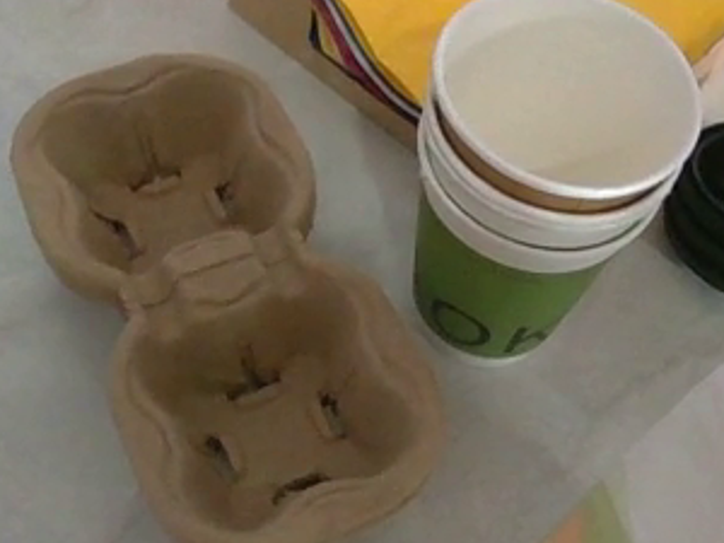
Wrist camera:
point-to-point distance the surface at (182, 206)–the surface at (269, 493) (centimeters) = 13.5
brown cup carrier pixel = (220, 300)
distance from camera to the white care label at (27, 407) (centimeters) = No white care label in this image
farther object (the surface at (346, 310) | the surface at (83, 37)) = surface at (83, 37)
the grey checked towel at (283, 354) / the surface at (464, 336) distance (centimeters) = Not visible
